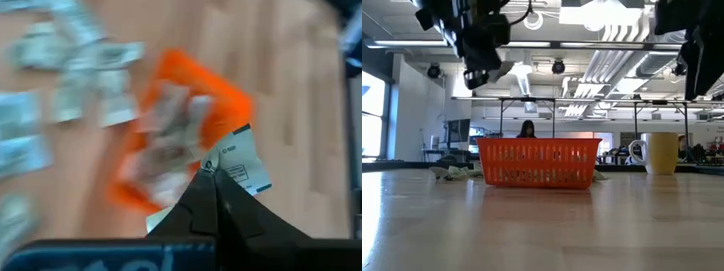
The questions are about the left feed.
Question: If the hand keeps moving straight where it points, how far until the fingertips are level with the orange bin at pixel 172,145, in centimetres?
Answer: 16.5 centimetres

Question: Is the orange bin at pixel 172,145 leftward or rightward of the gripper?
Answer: left

